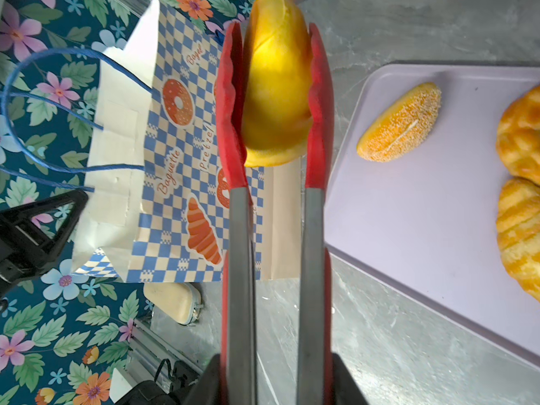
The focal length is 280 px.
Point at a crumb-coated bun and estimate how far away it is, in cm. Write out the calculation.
Position in the image: (397, 132)
Opposite edges: (387, 108), (419, 144)
Apparent span = sqrt((419 - 387)^2 + (144 - 108)^2) = 48 px
Actual span: about 5.7 cm
Distance = focal length * actual span / apparent span = 280 * 5.7 / 48 = 33.2 cm
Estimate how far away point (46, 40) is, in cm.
56.2
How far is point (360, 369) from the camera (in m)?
0.372
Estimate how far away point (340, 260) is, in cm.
41.2
